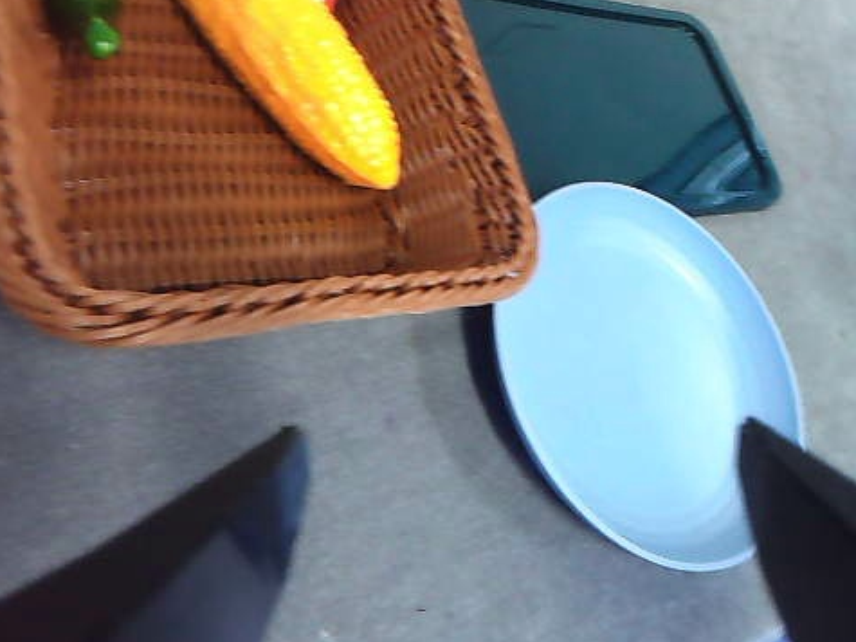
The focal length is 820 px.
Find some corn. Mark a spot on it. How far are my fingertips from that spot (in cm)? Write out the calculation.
Where the fingertips would meet: at (531, 445), depth ~ 12.3 cm
Corn: at (282, 40), depth ~ 32.7 cm
Forward = object depth - fingertip depth = 32.7 - 12.3 = 20.4 cm
Right of the fingertips ~ -9.8 cm
Down from the fingertips ~ -11.2 cm
Straight-line distance = sqrt(forward**2 + right**2 + down**2) = sqrt(20.4**2 + (-9.8)**2 + (-11.2)**2) = 25.3 cm
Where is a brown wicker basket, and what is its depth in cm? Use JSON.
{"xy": [148, 211], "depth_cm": 30.8}
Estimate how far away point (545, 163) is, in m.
0.46
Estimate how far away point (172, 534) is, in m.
0.09
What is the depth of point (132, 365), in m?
0.29
